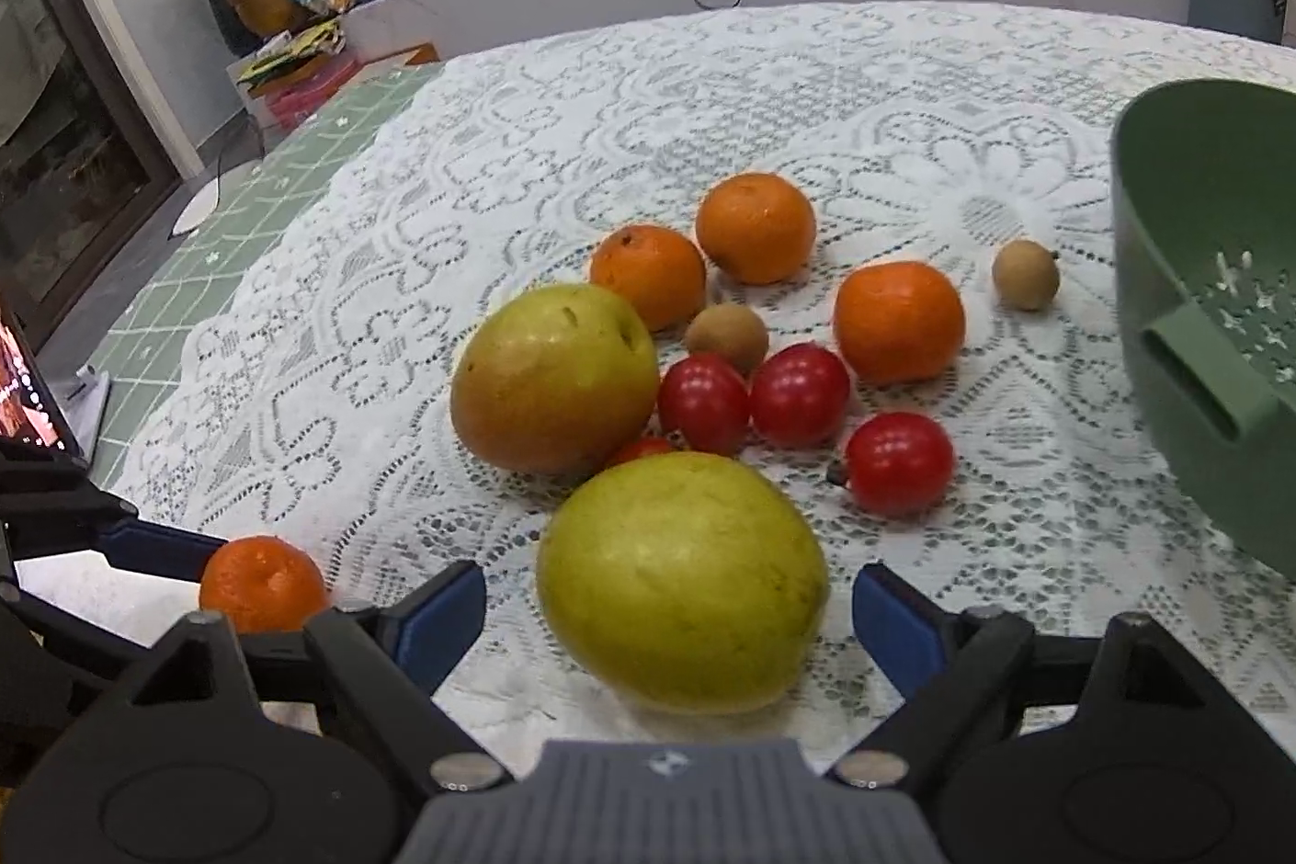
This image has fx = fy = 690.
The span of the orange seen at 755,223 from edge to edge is 46 millimeters.
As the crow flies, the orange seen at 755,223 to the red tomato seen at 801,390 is 77 millimeters.
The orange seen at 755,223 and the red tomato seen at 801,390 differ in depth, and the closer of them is the red tomato.
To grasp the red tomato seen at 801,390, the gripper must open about 31 millimeters.
